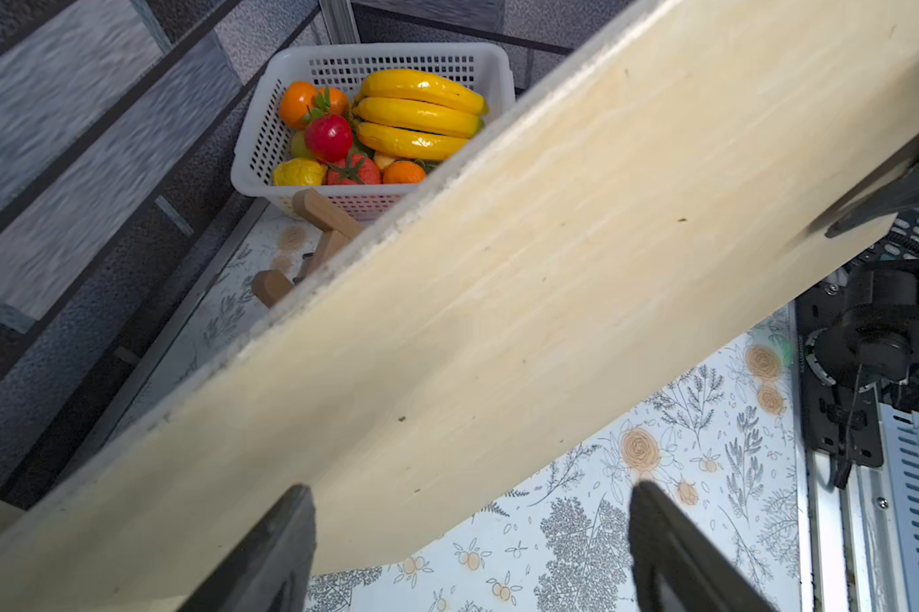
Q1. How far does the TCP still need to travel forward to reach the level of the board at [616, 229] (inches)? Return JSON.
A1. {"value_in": 2.7}

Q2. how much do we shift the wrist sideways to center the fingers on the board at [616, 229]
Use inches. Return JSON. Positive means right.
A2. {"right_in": 1.9}

